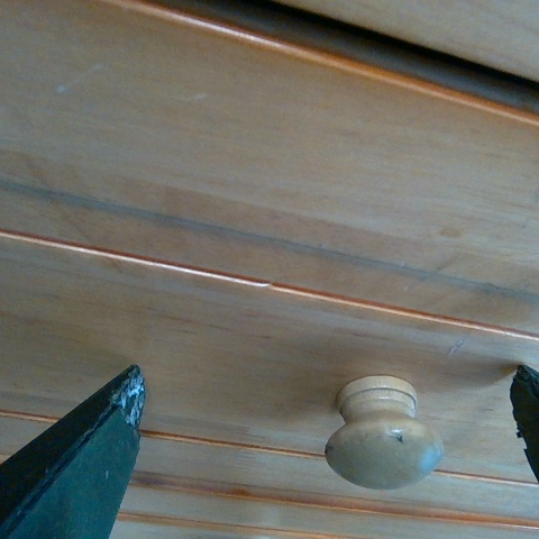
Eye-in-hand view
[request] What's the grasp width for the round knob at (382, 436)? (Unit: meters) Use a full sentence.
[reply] The physical width of the round knob at (382, 436) comes out to 0.022 m.
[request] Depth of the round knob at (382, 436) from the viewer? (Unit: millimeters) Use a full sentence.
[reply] The distance from the camera to the round knob at (382, 436) is 90 mm.
